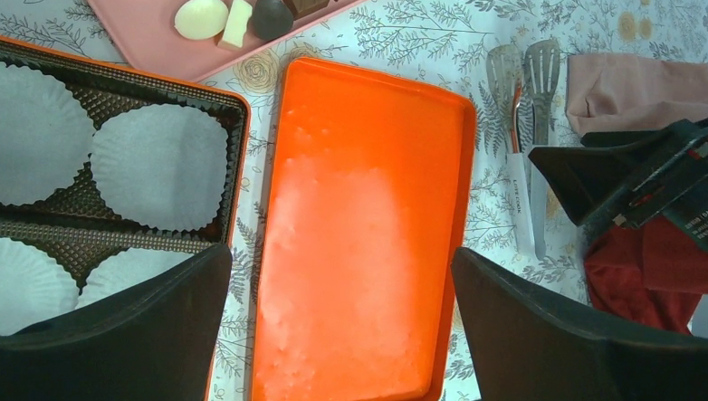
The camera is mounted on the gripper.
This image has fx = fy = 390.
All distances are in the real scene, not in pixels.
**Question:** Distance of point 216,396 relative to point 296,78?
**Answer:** Roughly 27.8 centimetres.

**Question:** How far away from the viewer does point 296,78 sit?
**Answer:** Roughly 33.3 centimetres.

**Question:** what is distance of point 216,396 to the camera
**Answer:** Roughly 32.4 centimetres.

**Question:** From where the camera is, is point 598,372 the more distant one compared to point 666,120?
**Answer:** No.

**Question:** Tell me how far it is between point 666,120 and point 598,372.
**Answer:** Roughly 47.3 centimetres.

